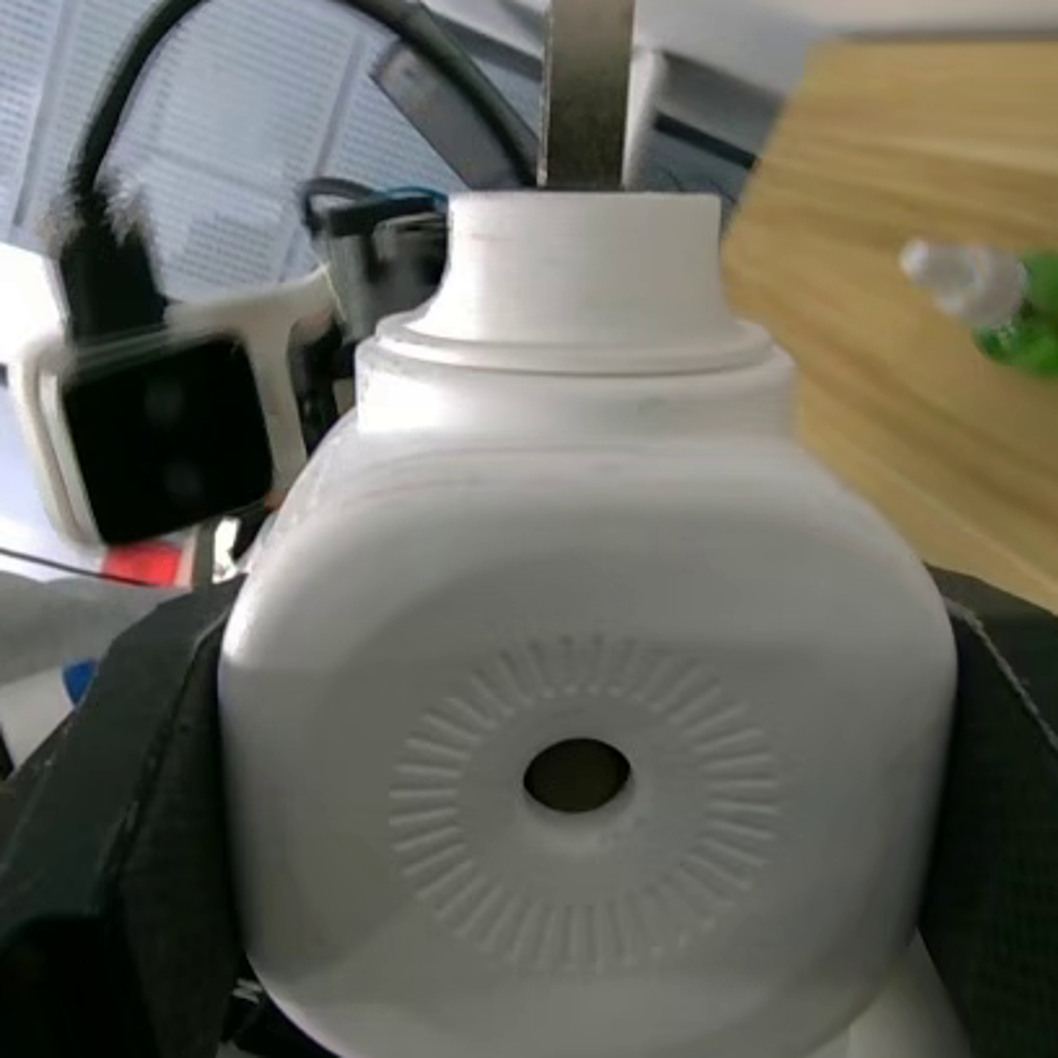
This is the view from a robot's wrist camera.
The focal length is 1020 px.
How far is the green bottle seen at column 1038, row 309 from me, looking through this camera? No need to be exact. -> approximately 14 inches
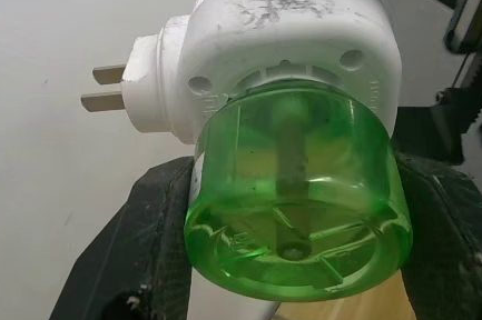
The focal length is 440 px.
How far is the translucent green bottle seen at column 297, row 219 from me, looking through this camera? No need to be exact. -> approximately 3 inches
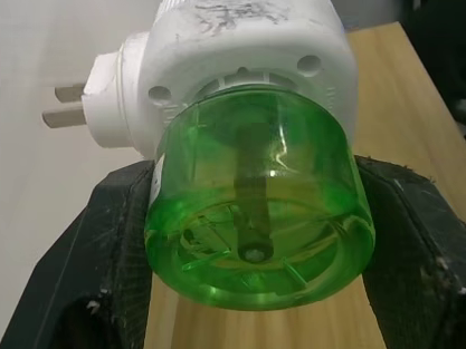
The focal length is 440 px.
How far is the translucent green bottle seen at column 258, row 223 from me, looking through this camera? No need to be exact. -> approximately 3 inches
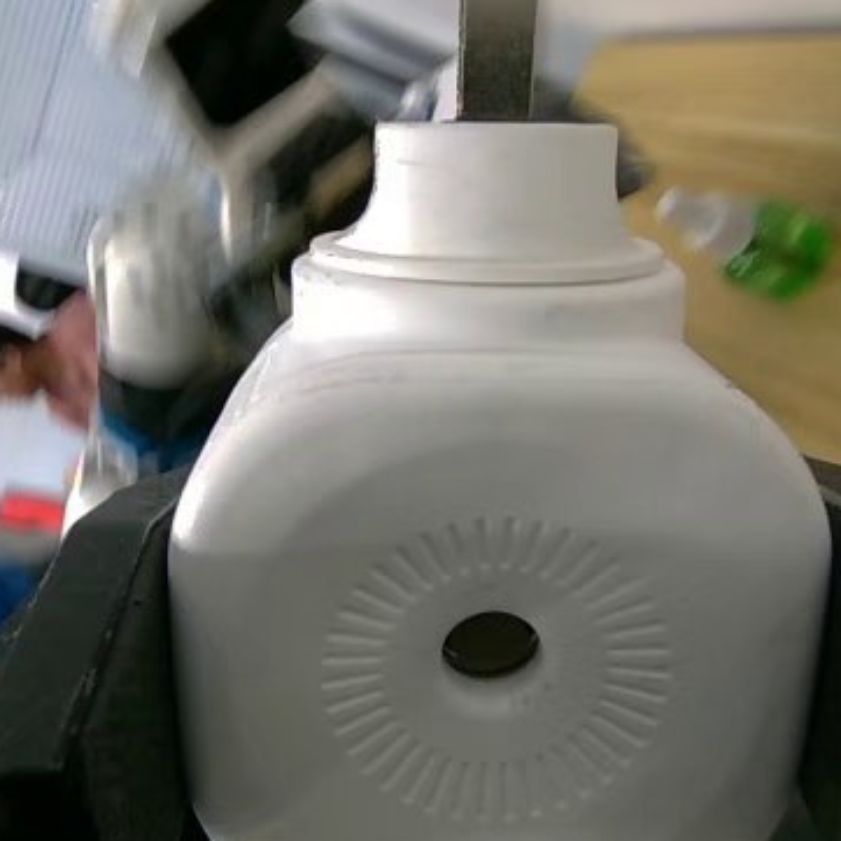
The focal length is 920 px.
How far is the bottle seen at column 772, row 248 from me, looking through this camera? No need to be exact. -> approximately 15 inches
